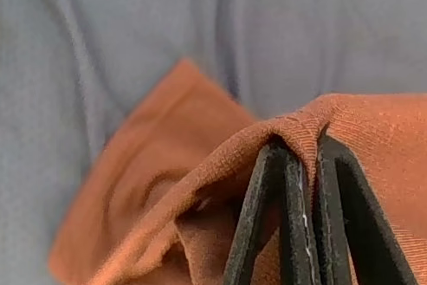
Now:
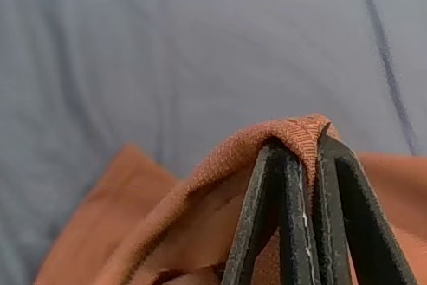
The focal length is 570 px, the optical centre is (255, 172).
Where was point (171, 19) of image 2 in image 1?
out of view
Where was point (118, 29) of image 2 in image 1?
out of view
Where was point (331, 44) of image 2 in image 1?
out of view
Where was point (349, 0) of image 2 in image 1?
out of view
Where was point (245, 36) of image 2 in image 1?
out of view
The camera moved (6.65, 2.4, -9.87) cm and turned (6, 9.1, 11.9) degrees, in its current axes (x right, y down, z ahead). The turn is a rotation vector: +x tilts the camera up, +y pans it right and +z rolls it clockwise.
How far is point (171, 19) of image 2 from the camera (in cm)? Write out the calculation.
Same point in image 1: out of view, so can't triangulate
Depth by eye ≈ 68.0 cm
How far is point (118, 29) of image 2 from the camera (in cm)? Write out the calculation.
Same point in image 1: out of view, so can't triangulate
Depth by eye ≈ 64.7 cm
